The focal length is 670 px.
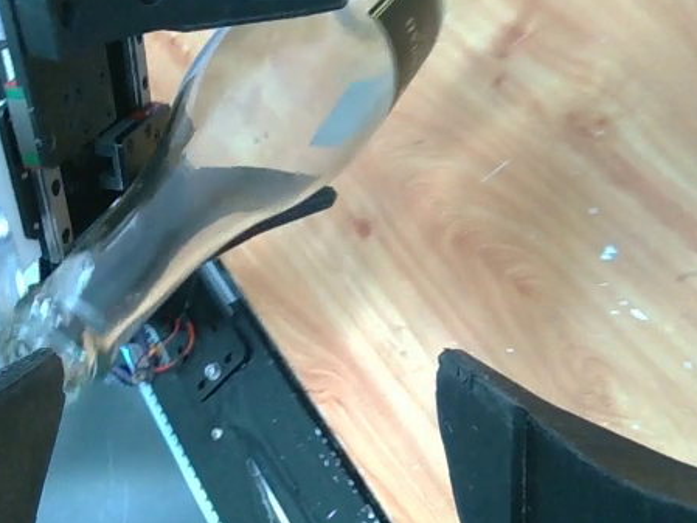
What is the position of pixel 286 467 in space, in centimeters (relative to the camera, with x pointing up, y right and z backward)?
(-15.9, -4.9, -50.9)

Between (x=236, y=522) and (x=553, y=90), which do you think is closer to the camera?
(x=553, y=90)

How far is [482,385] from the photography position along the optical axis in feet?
0.398

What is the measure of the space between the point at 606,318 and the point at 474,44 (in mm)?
219

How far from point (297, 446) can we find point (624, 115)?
32.3cm

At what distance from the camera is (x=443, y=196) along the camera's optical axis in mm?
493

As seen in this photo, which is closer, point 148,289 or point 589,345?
point 148,289

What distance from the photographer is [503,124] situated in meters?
0.481

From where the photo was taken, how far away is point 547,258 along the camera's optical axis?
450 millimetres

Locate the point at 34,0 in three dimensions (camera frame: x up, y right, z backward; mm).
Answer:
(76, -91, -186)

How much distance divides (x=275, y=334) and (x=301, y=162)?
288 mm

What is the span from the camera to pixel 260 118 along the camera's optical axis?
0.256m

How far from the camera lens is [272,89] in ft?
0.840

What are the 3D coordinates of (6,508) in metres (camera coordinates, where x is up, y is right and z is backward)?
(-0.044, -0.060, -0.111)

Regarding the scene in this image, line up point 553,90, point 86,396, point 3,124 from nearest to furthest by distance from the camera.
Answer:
point 3,124 < point 553,90 < point 86,396

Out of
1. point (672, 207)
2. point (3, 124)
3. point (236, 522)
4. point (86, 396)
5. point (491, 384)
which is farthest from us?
point (86, 396)

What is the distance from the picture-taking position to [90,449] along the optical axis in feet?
1.999

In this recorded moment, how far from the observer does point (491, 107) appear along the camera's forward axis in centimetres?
48.8

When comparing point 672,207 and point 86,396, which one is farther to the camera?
point 86,396

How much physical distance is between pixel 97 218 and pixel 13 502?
0.161 metres

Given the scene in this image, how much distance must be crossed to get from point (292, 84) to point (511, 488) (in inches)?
7.50

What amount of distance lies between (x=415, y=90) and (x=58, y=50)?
35.8 centimetres

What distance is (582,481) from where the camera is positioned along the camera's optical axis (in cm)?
8.2
